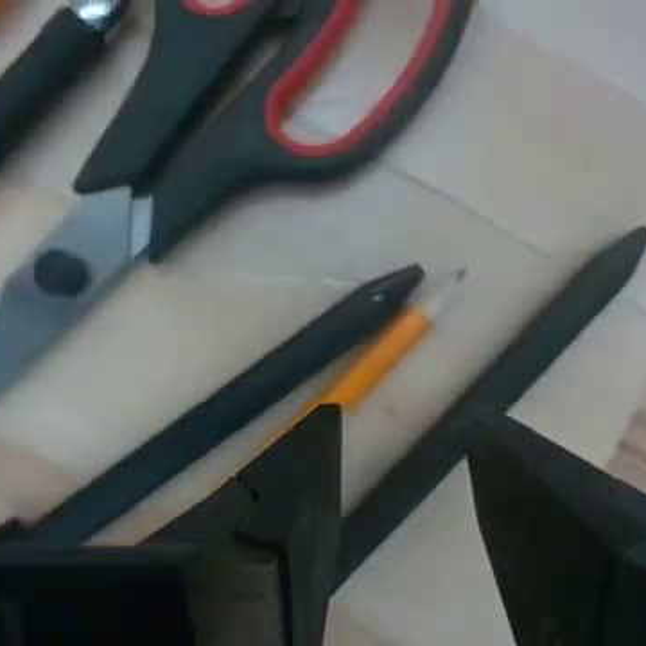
With x increasing to the right across the image, is the x-coordinate of the scissors @ (176, 162) greater than that of the black pen @ (567, 314)?
(A) no
(B) yes
=> (A) no
Which edge of the image, right or left, should be trimmed inward to remove the black pen @ (567, 314) while keeping the scissors @ (176, 162)?
(A) left
(B) right
=> (B) right
With y pointing up, when moving the mouse from the scissors @ (176, 162) to the black pen @ (567, 314), is the vertical offset negative or positive?
(A) negative
(B) positive
=> (A) negative
